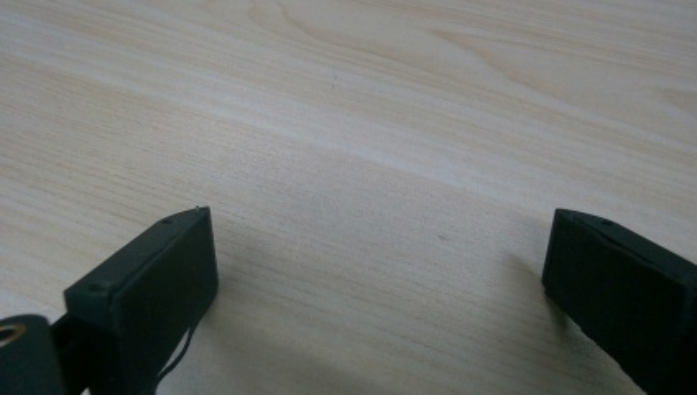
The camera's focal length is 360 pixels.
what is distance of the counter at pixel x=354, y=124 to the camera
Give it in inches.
About 4.9 in

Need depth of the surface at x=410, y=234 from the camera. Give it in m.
About 0.105 m

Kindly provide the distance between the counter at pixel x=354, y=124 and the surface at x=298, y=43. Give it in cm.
About 4.6 cm

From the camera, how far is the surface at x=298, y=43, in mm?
About 143 mm

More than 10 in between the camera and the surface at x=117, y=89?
No

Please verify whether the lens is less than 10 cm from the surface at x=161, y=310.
Yes

